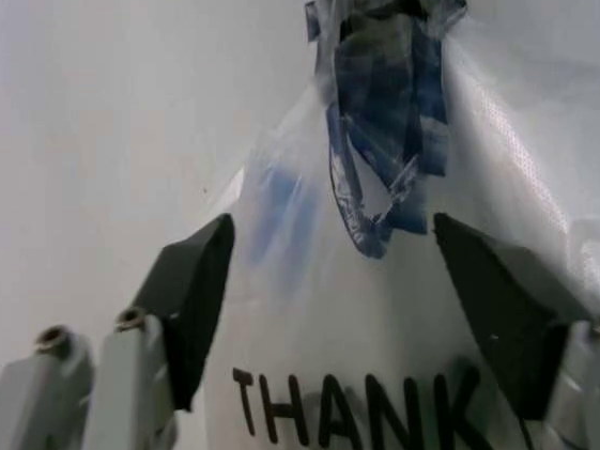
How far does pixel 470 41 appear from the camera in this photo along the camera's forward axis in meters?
0.124

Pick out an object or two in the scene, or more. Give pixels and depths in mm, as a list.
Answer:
- bag (365, 347): 159 mm

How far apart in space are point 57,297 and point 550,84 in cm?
39.8

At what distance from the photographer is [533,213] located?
10.4cm

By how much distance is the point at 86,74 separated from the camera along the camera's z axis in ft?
0.881

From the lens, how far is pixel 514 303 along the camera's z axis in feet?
0.287

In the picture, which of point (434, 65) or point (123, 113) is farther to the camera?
point (123, 113)

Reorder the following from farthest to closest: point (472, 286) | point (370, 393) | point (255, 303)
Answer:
point (255, 303)
point (370, 393)
point (472, 286)

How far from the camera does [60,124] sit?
0.966 feet

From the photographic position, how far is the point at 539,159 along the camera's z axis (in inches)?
4.02

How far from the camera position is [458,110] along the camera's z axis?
12.0cm

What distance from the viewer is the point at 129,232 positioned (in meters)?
0.265

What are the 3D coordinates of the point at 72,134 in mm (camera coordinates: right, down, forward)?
(-190, -57, 287)

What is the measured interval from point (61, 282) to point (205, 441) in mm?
197

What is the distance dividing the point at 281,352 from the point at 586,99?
0.154 meters

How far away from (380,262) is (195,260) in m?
0.085

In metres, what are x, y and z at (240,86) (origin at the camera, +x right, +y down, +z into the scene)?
(-0.034, -0.059, 0.199)

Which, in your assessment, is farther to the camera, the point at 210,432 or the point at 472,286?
the point at 210,432
